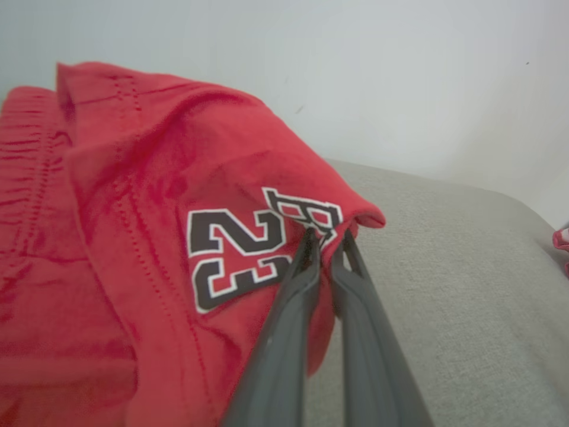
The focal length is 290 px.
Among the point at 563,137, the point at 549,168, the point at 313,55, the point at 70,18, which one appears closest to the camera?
the point at 70,18

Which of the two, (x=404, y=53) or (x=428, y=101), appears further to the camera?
(x=428, y=101)

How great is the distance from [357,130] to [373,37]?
13.6 centimetres

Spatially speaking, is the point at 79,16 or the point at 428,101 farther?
the point at 428,101

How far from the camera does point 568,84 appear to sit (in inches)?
19.94

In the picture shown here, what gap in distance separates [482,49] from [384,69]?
17.8 centimetres

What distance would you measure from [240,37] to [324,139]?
0.187m

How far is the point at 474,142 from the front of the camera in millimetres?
552

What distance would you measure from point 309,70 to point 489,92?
1.145 feet

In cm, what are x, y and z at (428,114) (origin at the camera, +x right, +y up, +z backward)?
(25.3, 17.7, -48.4)

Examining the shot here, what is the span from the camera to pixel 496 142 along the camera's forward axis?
0.567 metres

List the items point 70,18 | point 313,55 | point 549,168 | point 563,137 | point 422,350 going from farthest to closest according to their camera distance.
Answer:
1. point 549,168
2. point 563,137
3. point 313,55
4. point 70,18
5. point 422,350

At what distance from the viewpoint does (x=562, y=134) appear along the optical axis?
59.5 cm

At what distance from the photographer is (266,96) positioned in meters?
0.407

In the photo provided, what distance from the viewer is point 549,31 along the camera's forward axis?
1.410ft

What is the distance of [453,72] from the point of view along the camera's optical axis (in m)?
0.444

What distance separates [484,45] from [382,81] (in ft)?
0.605

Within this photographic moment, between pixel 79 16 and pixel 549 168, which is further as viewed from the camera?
pixel 549 168

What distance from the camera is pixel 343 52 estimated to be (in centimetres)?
39.2

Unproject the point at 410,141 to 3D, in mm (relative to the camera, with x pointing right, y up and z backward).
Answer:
(233, 135, -512)

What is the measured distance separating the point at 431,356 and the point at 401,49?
41.2 cm

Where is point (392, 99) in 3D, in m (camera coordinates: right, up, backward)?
(0.174, 0.186, -0.452)

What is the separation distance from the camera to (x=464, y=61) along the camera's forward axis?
43.5cm
